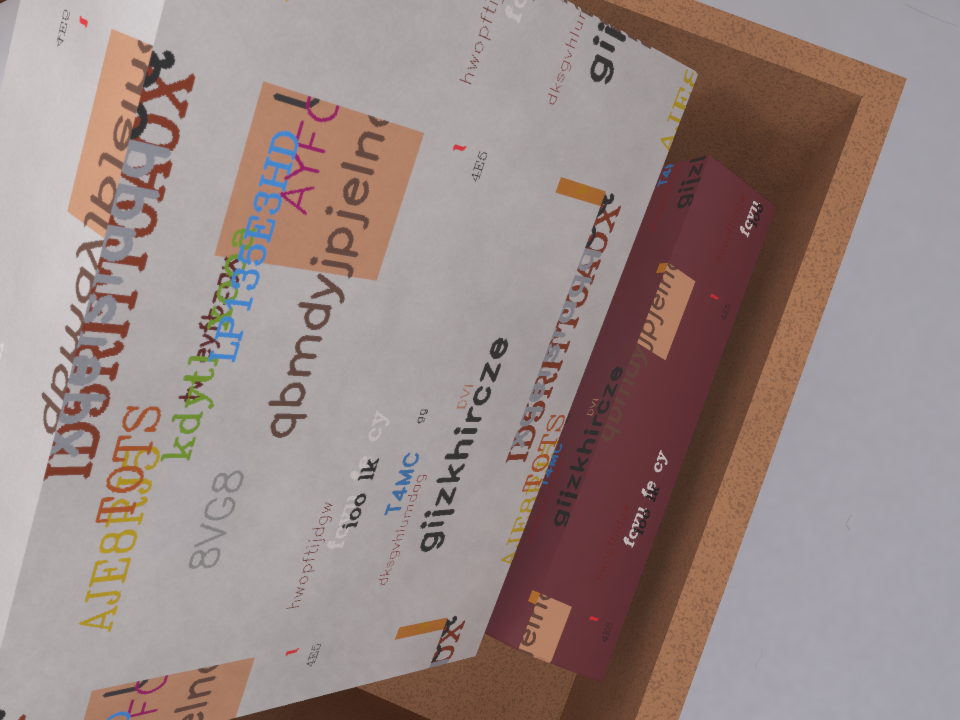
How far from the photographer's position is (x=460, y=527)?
292 mm

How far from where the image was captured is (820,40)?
0.529 metres

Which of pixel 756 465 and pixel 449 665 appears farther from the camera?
pixel 449 665

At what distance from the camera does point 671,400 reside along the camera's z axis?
1.128ft

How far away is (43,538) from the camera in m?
0.195

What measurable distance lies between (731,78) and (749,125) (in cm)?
3.2

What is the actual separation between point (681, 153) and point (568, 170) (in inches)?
7.50

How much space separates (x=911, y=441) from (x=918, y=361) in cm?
4.1

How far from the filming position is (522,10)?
226mm

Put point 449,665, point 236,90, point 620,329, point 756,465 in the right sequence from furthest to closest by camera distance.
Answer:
point 449,665
point 620,329
point 756,465
point 236,90

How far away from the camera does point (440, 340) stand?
0.252 m

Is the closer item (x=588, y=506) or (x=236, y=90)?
(x=236, y=90)

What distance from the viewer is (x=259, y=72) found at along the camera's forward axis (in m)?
0.187

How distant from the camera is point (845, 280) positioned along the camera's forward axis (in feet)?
1.650

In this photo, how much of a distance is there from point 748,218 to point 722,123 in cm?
5.5

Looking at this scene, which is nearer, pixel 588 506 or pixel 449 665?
pixel 588 506

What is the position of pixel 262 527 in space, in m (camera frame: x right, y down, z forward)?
(-0.053, 0.040, 0.236)

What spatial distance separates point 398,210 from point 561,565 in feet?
0.485

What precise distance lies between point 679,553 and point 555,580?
47mm

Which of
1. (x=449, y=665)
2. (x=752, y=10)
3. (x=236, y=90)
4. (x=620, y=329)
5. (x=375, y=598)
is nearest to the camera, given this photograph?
(x=236, y=90)

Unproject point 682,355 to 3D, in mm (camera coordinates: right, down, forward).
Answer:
(72, -2, 346)

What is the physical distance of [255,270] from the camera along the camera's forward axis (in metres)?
0.204

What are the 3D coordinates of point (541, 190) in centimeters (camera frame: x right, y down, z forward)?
(1.6, -4.4, 25.6)
